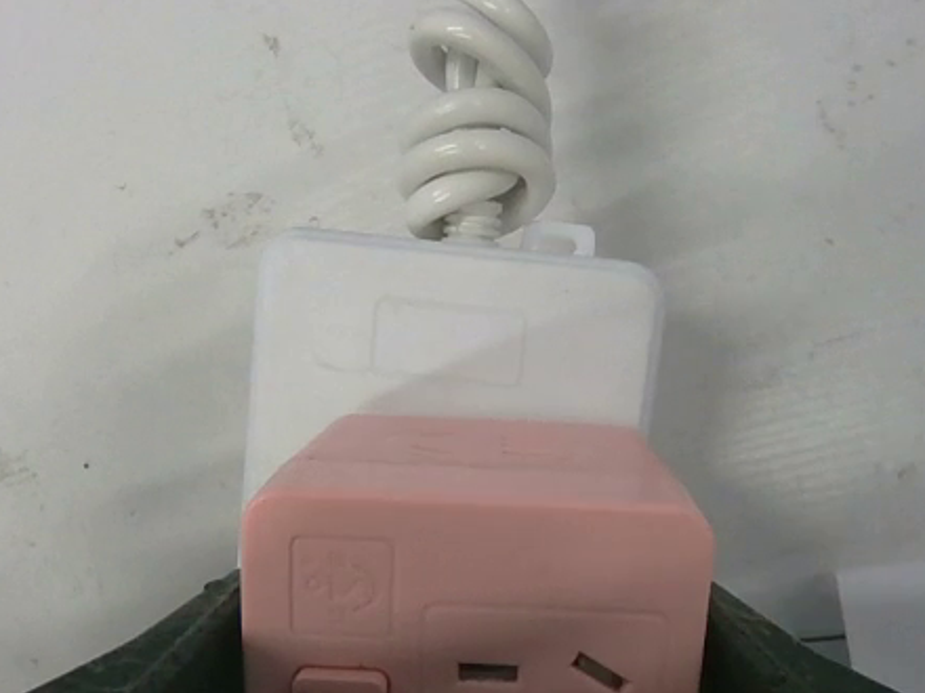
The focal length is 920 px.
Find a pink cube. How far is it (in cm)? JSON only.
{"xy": [478, 551], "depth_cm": 11.0}
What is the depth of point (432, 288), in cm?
16.3
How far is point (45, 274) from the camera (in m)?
0.31
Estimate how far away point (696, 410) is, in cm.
23.1
